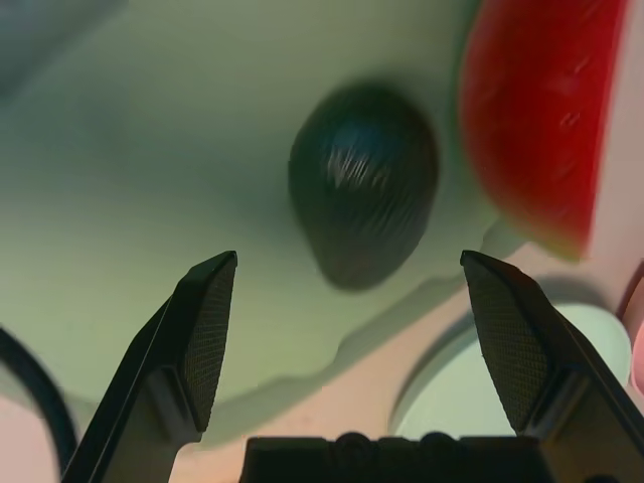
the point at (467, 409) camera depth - 25.2 centimeters
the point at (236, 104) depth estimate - 15.5 centimeters
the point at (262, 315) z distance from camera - 19.7 centimeters
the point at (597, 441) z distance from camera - 7.2 centimeters
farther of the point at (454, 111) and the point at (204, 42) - the point at (454, 111)
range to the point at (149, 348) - 8.2 centimeters
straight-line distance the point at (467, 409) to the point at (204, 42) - 25.1 centimeters
